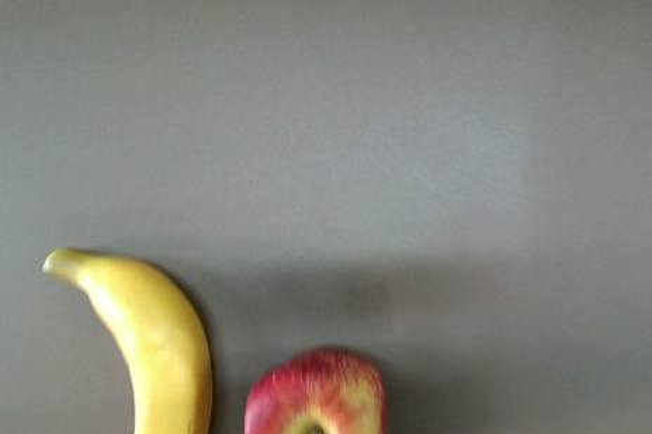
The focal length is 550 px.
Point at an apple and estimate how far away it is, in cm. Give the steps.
Position in the image: (315, 412)
Edges: (245, 425), (385, 425)
Size in the image = 385 − 245 = 140 px
Physical size ≈ 6.7 cm
Distance = focal length × physical size ÷ size in the image = 550 × 6.7 ÷ 140 = 26.3 cm
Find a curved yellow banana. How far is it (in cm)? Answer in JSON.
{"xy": [152, 320], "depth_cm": 27.6}
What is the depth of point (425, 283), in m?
0.303
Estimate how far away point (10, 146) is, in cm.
29.4
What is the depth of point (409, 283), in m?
0.302
